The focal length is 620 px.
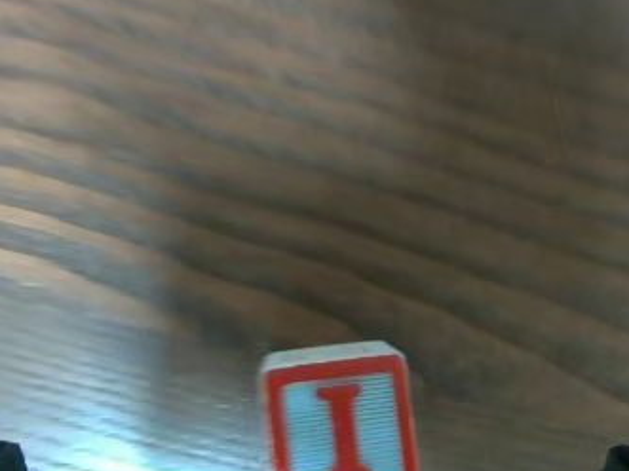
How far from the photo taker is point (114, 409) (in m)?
0.15

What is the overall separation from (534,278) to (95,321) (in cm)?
11.3

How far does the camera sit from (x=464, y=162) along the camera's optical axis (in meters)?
0.16

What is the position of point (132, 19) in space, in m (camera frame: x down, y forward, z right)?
(-0.056, 0.162, -0.048)

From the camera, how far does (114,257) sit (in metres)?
0.16

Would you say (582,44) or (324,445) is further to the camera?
(582,44)

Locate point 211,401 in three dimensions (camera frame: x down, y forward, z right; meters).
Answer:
(0.042, 0.153, -0.026)

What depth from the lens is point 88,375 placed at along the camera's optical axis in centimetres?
15.3

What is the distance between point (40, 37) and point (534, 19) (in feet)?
0.43

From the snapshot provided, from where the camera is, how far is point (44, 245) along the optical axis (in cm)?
15.5

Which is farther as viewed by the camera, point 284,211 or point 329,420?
point 284,211

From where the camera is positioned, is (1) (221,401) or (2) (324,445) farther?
(1) (221,401)

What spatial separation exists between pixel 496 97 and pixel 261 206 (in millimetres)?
68

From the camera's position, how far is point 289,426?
123 millimetres

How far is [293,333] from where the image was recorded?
0.16 metres

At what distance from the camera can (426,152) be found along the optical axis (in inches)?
6.38

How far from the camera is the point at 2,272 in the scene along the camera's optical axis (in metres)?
0.15

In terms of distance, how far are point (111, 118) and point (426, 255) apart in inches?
3.48

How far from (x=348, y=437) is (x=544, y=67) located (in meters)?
0.11

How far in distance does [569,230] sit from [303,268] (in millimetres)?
70

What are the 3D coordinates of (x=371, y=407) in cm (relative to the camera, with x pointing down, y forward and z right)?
(3.5, 12.5, 1.2)
